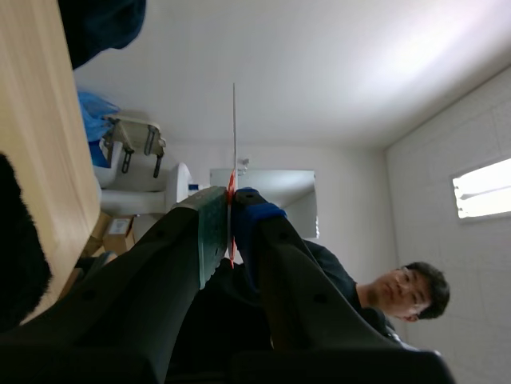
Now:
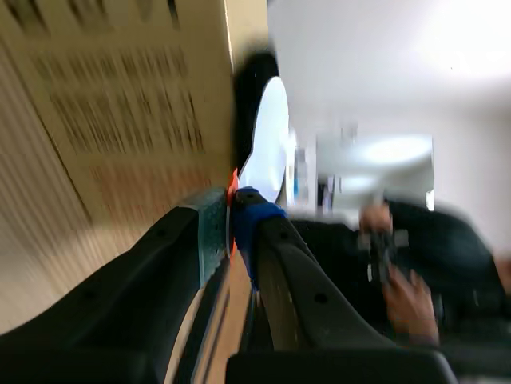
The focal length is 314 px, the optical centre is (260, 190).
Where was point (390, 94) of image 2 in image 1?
[275, 130]
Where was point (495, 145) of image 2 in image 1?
[364, 175]
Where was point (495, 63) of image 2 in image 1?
[355, 109]
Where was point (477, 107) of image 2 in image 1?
[348, 143]
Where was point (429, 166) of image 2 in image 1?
[314, 194]
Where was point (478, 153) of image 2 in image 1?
[352, 182]
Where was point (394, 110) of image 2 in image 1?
[280, 145]
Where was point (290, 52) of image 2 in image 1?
[176, 90]
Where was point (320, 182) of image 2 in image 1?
hidden
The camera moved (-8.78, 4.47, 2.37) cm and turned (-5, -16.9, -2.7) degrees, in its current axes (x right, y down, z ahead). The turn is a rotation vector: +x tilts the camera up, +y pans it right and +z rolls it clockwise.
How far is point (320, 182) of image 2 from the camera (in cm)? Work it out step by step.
In image 1: hidden, so can't triangulate
Depth ≈ 273.8 cm
